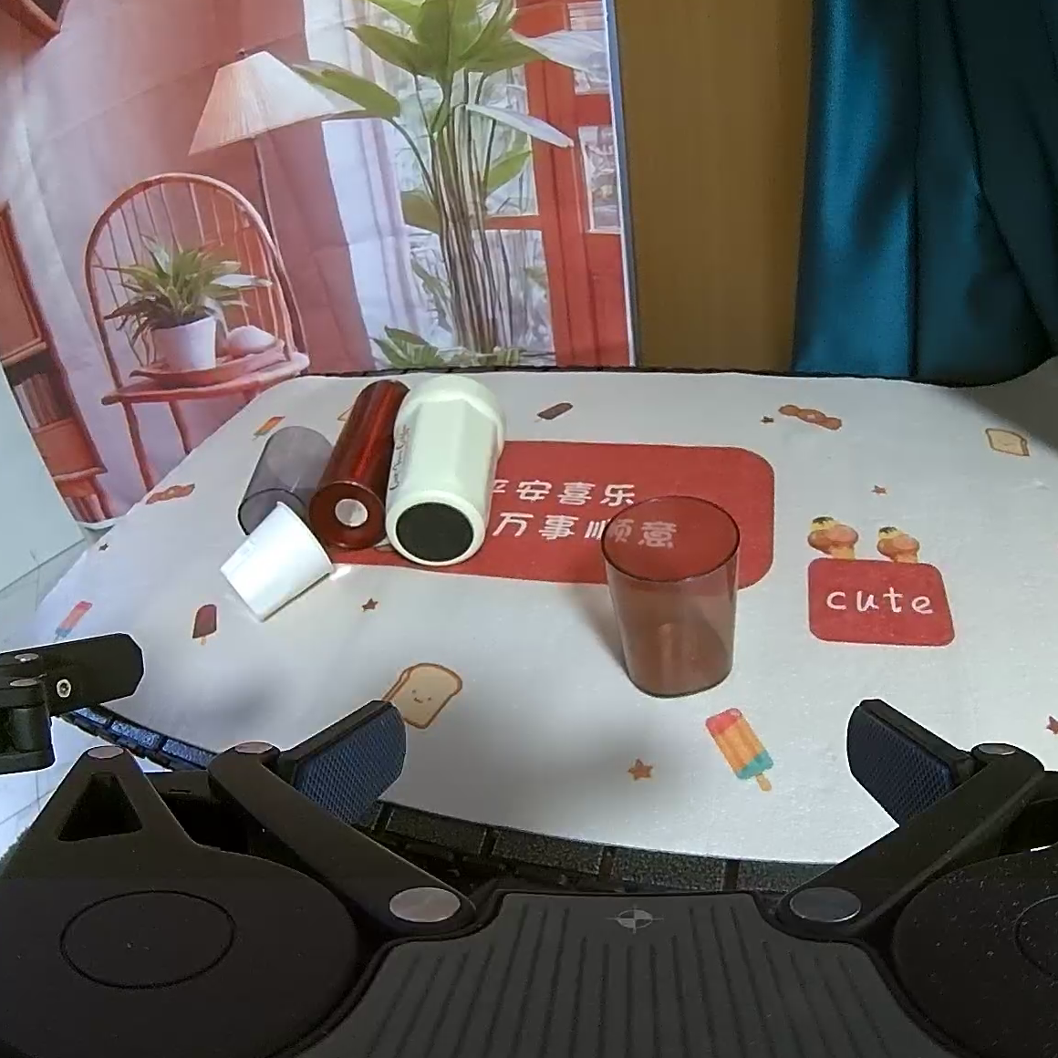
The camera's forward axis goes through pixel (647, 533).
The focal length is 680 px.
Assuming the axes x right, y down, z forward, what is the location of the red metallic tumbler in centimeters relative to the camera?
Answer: [-19.6, -5.0, 47.7]
